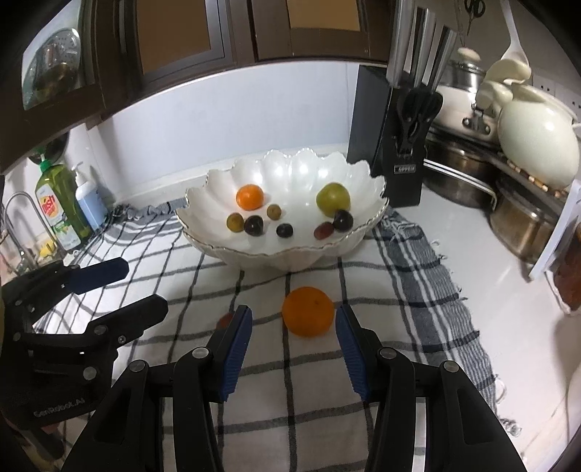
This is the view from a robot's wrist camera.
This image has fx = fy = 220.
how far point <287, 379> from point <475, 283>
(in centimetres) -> 24.8 centimetres
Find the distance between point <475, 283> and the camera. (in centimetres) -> 21.1 centimetres
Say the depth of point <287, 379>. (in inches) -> 6.6 inches
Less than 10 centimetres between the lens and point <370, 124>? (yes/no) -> no
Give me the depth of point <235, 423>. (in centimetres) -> 13.8 centimetres
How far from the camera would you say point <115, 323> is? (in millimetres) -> 83 millimetres
